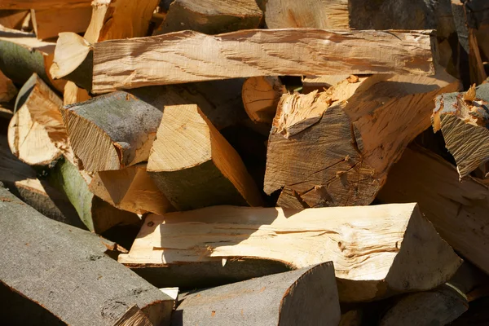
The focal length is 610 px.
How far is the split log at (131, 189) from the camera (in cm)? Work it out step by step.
Edges: (90, 176), (173, 210)
Physical span ≈ 34.1 cm
Span in pixels = √((173 − 90)² + (210 − 176)²) = 90 px
Depth = focal length × physical span ÷ span in pixels = 610 × 34.1 ÷ 90 = 231.1 cm
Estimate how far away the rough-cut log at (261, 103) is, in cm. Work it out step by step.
Edges: (264, 76), (264, 123)
Physical span ≈ 18.7 cm
Span in pixels = 123 − 76 = 47 px
Depth = focal length × physical span ÷ span in pixels = 610 × 18.7 ÷ 47 = 242.7 cm
